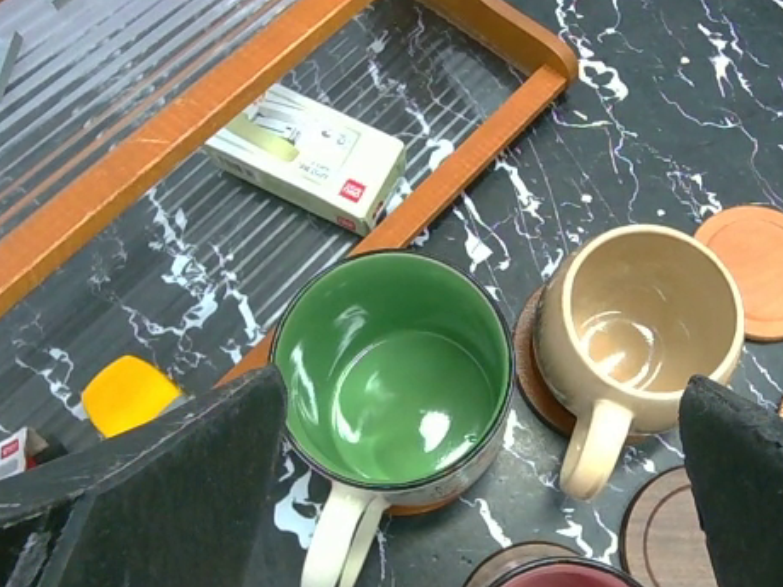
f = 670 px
**Question:** L/R offset to the small box seen at x=322, y=160 from the tips?
**Answer:** 3.8 inches to the left.

**Question:** How far am I from the tan cup, measured at the fingertips?
**Answer:** 10.1 inches.

**Question:** Looking at this photo, what's the depth of the small box seen at x=322, y=160?
**Answer:** 15.6 inches.

**Question:** Is the green mug left or right of the robot hand?
**Answer:** Left.

**Question:** how far do the fingers have to go forward to get to the green mug
**Answer:** 5.5 inches.

